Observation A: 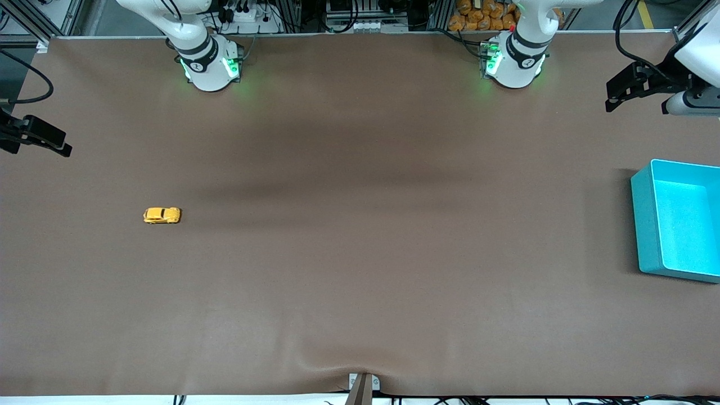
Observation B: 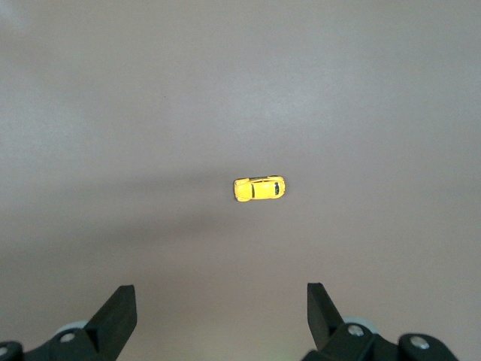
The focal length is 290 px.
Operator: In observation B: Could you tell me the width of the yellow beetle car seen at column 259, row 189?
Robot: 45mm
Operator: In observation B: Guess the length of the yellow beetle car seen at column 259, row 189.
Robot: 108mm
